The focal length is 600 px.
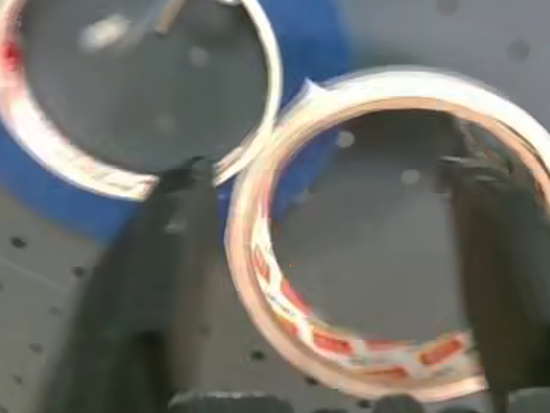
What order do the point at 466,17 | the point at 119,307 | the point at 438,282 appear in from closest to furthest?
the point at 119,307 → the point at 466,17 → the point at 438,282

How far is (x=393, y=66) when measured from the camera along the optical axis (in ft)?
0.550

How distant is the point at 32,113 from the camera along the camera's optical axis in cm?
17.8

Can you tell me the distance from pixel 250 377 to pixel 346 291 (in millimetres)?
59

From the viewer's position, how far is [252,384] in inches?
9.82

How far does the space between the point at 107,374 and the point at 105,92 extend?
11.5cm

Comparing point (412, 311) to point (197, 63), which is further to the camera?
point (412, 311)

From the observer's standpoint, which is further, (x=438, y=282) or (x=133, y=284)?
(x=438, y=282)

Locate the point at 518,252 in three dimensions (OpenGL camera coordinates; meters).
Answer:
(0.042, -0.008, -0.103)

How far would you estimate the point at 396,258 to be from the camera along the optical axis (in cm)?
20.6

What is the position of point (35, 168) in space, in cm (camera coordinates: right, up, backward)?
(-7.2, 1.2, -18.2)

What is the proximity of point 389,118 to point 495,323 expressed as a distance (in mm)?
82

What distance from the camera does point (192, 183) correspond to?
0.122m

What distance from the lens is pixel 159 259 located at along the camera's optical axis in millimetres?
101

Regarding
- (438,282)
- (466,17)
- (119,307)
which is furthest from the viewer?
(438,282)

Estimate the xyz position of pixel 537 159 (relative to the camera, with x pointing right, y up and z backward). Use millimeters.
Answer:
(70, 13, -158)

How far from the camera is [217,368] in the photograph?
24.4cm

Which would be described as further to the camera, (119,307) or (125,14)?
(125,14)

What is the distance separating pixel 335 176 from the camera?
189mm

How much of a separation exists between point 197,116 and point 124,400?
0.111 meters

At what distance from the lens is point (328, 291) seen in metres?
0.217

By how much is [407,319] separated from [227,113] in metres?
0.101

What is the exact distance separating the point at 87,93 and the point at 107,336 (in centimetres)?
11.0
